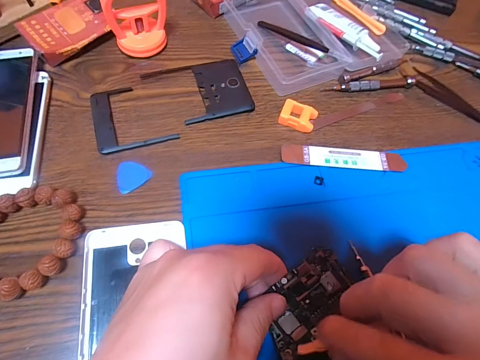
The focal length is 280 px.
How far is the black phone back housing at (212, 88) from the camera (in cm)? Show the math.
Endpoints: (142, 78), (235, 60)
Actual size ~ 9.9 cm
Size in pixels = sqrt((235 - 142)**2 + (78 - 60)**2) = 95 px
Depth = focal length * actual size / size in pixels = 280 * 9.9 / 95 = 29.2 cm
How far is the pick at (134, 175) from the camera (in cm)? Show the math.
Endpoints: (115, 176), (152, 176)
Actual size ~ 3.2 cm
Size in pixels = 152 - 115 = 37 px
Depth = focal length * actual size / size in pixels = 280 * 3.2 / 37 = 24.2 cm
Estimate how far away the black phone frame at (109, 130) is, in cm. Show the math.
Endpoints: (98, 151), (179, 134)
Actual size ~ 8.1 cm
Size in pixels = sqrt((179 - 98)**2 + (151 - 134)**2) = 83 px
Depth = focal length * actual size / size in pixels = 280 * 8.1 / 83 = 27.3 cm
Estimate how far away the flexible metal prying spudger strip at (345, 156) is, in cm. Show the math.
Endpoints: (281, 153), (407, 163)
Actual size ~ 11.9 cm
Size in pixels = sqrt((407 - 281)**2 + (163 - 153)**2) = 126 px
Depth = focal length * actual size / size in pixels = 280 * 11.9 / 126 = 26.4 cm
